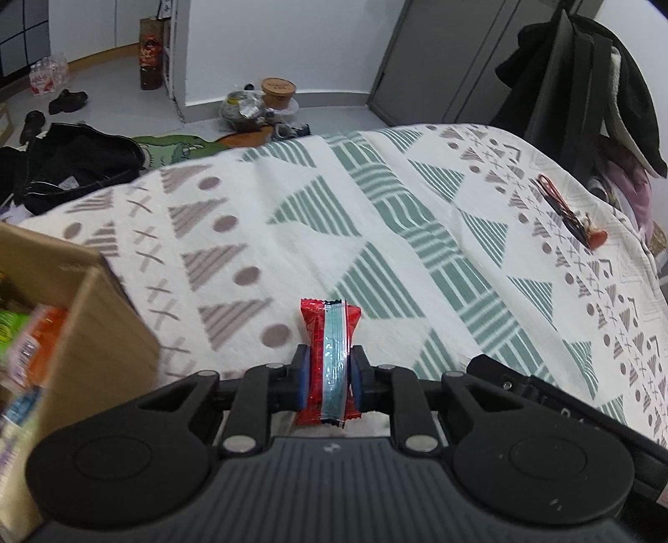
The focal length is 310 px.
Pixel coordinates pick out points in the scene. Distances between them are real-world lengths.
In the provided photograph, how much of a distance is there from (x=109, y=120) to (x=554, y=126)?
150.8 cm

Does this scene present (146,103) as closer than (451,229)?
No

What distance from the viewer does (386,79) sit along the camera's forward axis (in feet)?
4.135

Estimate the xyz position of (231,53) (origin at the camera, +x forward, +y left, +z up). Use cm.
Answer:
(86.6, 36.2, 81.3)

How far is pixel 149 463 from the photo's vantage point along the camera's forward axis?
0.047 metres

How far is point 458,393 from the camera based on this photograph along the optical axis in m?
0.081

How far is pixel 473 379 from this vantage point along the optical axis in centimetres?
9.1

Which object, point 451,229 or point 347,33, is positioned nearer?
point 451,229

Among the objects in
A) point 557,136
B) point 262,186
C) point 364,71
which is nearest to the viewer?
point 262,186

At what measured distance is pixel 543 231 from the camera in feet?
1.048

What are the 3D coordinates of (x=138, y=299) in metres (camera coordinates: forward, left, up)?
(0.173, 0.125, -0.014)

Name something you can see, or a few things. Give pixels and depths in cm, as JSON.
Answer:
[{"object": "brown tub", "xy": [278, 92], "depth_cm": 96.6}, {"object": "cardboard box", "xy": [96, 334], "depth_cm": 8.4}, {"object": "red snack packet", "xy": [330, 359], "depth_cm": 13.6}, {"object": "bed", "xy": [375, 200], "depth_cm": 27.0}]

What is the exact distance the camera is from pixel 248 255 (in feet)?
0.675

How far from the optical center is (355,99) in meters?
1.344

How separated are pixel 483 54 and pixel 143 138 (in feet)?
4.245

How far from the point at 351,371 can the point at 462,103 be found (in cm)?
124.5

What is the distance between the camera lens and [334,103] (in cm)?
130.4

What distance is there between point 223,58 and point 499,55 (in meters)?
1.000
